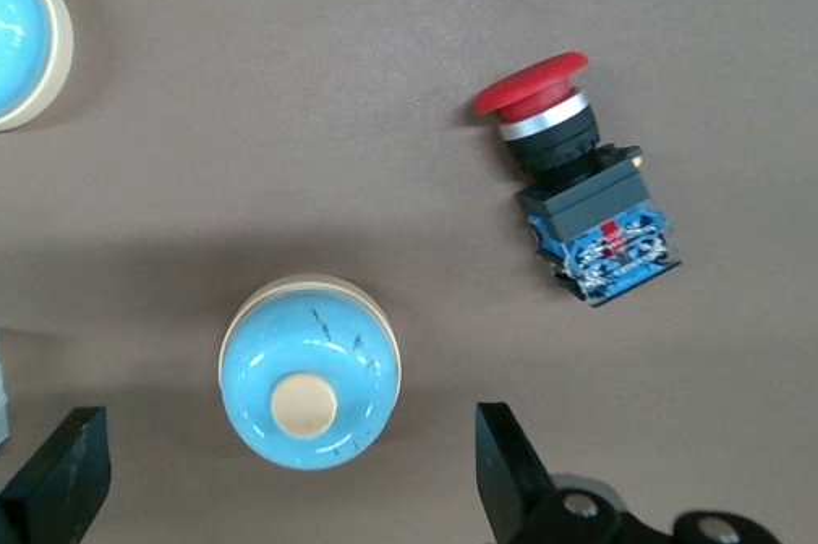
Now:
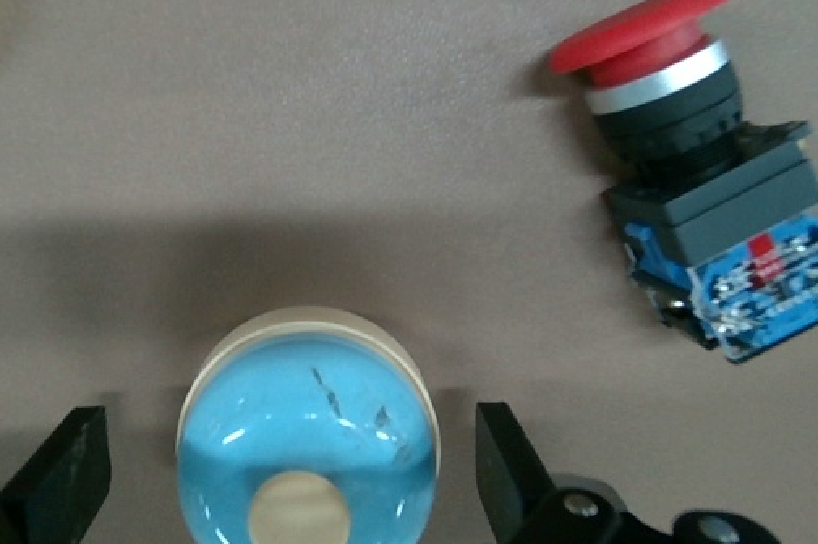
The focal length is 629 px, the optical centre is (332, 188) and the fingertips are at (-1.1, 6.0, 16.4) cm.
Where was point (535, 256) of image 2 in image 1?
[469, 238]
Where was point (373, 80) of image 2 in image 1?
[355, 114]
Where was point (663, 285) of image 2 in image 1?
[553, 257]
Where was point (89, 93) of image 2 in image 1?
[156, 124]
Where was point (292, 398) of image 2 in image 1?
[298, 330]
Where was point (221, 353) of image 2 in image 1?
[249, 304]
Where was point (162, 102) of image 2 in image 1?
[207, 130]
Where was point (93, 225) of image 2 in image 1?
[159, 217]
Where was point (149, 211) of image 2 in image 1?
[198, 207]
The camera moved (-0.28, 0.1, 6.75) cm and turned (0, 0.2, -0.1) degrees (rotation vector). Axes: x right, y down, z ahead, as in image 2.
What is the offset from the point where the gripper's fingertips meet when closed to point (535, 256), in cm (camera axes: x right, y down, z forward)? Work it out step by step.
Match in image 1: (469, 238)
Lens distortion: small
Without the rotation = (469, 238) rotated by (0, -0.2, 0.1) degrees = (467, 238)
Disparity in x = 467 - 535 = -68 px
Pixels from centre = 467 - 332 = 135 px
Depth = (focal length · move right - pixels from centre · move ahead) / disparity = (629 · (-0.28) - 135 · 6.75) / (-68) = (-176.12 - 911.25) / (-68) = -1087.37 / (-68) = 16.0 cm
Right of the camera = (x - centre x) · depth / focal length = (535 - 332) · 16.0 / 629 = 5.2 cm
Down from the camera = (y - centre y) · depth / focal length = (256 - 188) · 16.0 / 629 = 1.7 cm
Offset = (right, down, depth) - fingertips = (5.2, 1.7, 16.0) - (-1.1, 6.0, 16.4) = (6.3, -4.3, -0.4) cm
Between the fingers? no
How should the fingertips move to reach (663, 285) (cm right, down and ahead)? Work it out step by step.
Match in image 1: (553, 257)
Lens distortion: small
Without the rotation = (553, 257) rotated by (0, -0.2, 0.1) degrees = (550, 257)
Disparity in x = 550 - 663 = -113 px
Pixels from centre = 550 - 332 = 218 px
Depth = (focal length · move right - pixels from centre · move ahead) / disparity = (629 · (-0.28) - 218 · 6.75) / (-113) = (-176.12 - 1471.5) / (-113) = -1647.62 / (-113) = 14.6 cm
Right of the camera = (x - centre x) · depth / focal length = (663 - 332) · 14.6 / 629 = 7.7 cm
Down from the camera = (y - centre y) · depth / focal length = (285 - 188) · 14.6 / 629 = 2.3 cm
Offset = (right, down, depth) - fingertips = (7.7, 2.3, 14.6) - (-1.1, 6.0, 16.4) = (8.8, -3.7, -1.8) cm
Between the fingers? no
